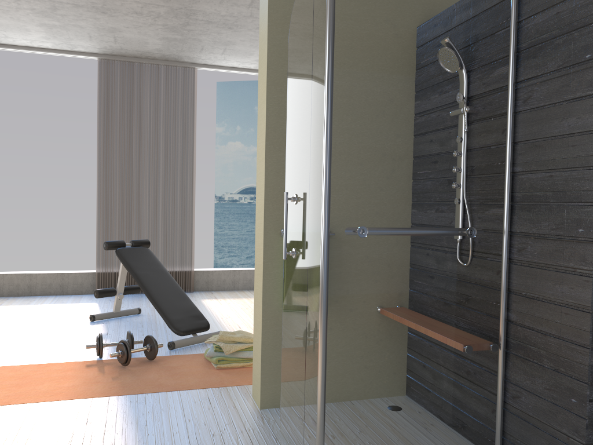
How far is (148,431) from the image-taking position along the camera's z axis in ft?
8.12

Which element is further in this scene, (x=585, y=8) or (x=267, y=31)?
(x=267, y=31)

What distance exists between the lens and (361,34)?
76.6 inches

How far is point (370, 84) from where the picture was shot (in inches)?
77.4

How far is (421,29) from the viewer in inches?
79.5

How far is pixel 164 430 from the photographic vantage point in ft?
8.19

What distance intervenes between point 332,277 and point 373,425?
621 millimetres

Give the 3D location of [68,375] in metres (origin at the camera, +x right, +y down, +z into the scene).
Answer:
(-1.43, 0.96, 3.23)

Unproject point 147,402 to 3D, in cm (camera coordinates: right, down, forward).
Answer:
(-82, 99, 284)

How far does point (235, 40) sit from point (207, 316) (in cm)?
279

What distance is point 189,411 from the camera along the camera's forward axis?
272 centimetres

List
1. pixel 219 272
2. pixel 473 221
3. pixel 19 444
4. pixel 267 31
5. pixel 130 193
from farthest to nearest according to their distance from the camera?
1. pixel 219 272
2. pixel 130 193
3. pixel 267 31
4. pixel 19 444
5. pixel 473 221

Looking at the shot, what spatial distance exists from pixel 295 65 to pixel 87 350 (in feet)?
8.86

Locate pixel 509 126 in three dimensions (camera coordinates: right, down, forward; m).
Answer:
(0.89, -0.40, 2.16)

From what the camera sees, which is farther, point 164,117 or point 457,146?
point 164,117

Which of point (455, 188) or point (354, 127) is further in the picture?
point (455, 188)

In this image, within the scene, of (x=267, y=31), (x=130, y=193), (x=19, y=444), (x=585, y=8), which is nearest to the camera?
(x=585, y=8)

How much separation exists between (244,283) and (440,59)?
488cm

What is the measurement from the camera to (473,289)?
7.02ft

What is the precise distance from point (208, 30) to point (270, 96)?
264 centimetres

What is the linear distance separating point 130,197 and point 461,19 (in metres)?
4.79

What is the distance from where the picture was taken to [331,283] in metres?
1.95

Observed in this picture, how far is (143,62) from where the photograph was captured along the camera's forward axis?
19.8 ft
